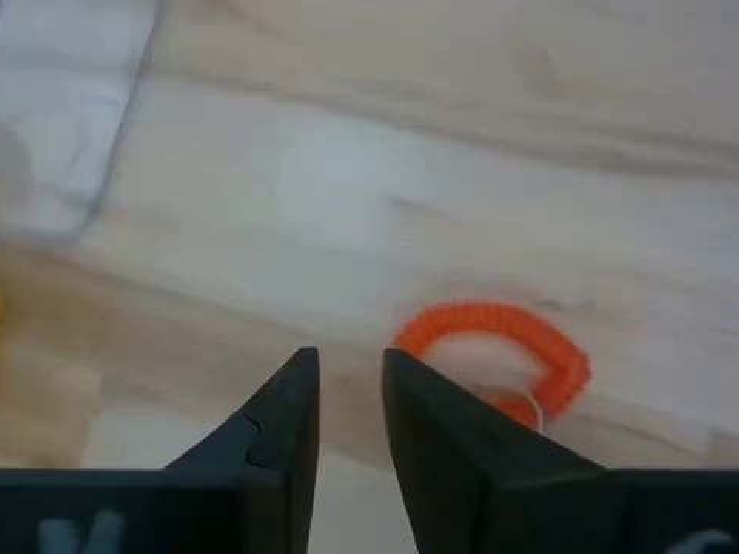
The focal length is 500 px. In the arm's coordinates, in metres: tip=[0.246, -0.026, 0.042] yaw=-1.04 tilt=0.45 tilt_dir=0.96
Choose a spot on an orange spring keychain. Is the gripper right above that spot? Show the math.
Orange spring keychain: at (450, 317)
Spot straight below the gripper: (371, 344)
Gap right in the image ≈ 0.026 m
Gap up in the image ≈ 0.009 m
Image right, in the arm's axes = (cos(yaw), sin(yaw)) = (cos(-1.04), sin(-1.04)) = (0.506, -0.862)
Image up, in the arm's axes = (-sin(yaw), cos(yaw)) = (0.862, 0.506)
Move = gap right × image right + gap up × image up = 0.026 × (0.506, -0.862) + 0.009 × (0.862, 0.506) = (0.021, -0.018) m
Target = tip + move = (0.246, -0.026) + (0.021, -0.018) = (0.267, -0.044) m
Length of the move = √(0.021² + (-0.018)²) = 0.028 m
Lined up (within 0.02 m)? 0.028 ≥ 0.02, so no
